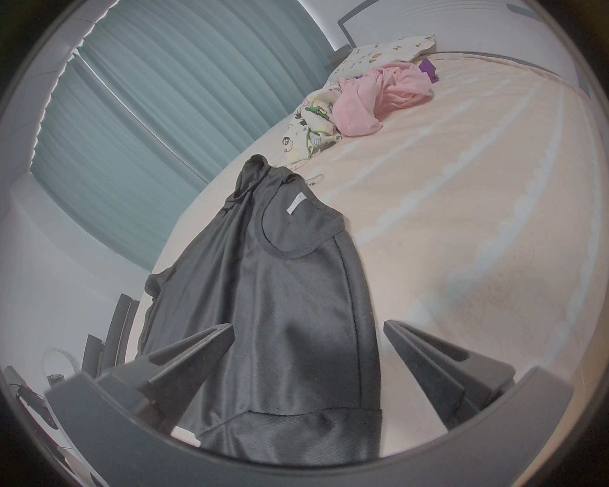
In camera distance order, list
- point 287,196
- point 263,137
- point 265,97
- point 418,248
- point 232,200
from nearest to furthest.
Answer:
point 418,248 < point 287,196 < point 232,200 < point 263,137 < point 265,97

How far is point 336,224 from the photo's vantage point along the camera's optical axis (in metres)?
0.152

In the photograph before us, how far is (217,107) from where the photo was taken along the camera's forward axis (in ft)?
3.351

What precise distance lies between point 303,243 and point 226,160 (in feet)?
5.180

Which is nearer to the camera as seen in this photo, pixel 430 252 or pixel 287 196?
pixel 430 252

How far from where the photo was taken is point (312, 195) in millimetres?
201

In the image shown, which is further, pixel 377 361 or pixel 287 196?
pixel 287 196

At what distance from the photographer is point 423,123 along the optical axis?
6.71 inches

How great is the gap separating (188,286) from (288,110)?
1588mm

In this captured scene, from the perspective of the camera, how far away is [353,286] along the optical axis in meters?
0.111

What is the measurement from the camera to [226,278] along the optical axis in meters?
0.198

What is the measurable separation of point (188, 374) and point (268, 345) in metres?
0.081

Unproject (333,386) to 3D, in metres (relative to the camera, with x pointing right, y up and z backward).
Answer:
(0.017, -0.084, -0.077)

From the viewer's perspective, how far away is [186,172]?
127.4cm

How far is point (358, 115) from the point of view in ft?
0.695

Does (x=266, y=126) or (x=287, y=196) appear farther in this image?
(x=266, y=126)

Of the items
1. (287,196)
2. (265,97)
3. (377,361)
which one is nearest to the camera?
(377,361)

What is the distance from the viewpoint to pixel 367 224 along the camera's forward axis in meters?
0.139

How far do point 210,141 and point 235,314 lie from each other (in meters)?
1.604

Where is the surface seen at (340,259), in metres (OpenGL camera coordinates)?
(0.029, -0.013, -0.129)

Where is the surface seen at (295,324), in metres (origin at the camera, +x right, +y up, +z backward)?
(-0.007, -0.062, -0.120)

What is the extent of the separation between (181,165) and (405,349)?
1.829 meters

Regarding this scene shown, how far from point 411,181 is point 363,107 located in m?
0.167
